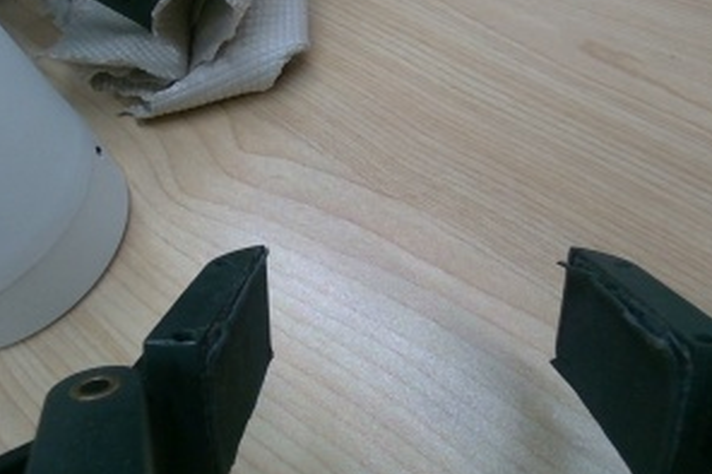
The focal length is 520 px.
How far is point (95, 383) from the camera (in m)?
0.07
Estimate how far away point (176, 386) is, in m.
0.07
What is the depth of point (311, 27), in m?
0.21
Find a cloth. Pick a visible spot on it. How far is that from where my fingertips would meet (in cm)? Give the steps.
Where the fingertips would meet: at (410, 280), depth ≈ 11.2 cm
Cloth: at (222, 42), depth ≈ 18.4 cm
Forward = object depth − fingertip depth = 18.4 − 11.2 = 7.2 cm
Right of the fingertips ≈ -6.1 cm
Down from the fingertips ≈ -8.0 cm
Total distance = √(forward² + right² + down²) = √(7.2² + (-6.1)² + (-8.0)²) = 12.4 cm
